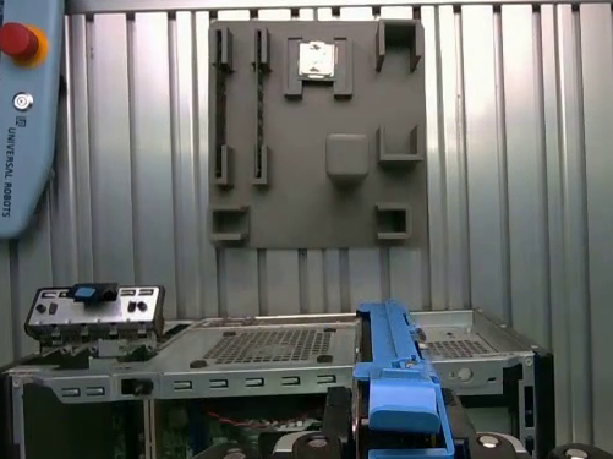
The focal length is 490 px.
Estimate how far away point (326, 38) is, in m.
0.459
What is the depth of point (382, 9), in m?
0.474
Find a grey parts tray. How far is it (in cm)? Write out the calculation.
Pixel: (318, 104)
Endpoints: (316, 22), (318, 247)
Apparent size = sqrt((318 - 316)^2 + (247 - 22)^2) = 225 px
Actual size: about 21.6 cm
Distance = focal length * actual size / apparent size = 490 * 21.6 / 225 = 47.0 cm
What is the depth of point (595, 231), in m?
0.481
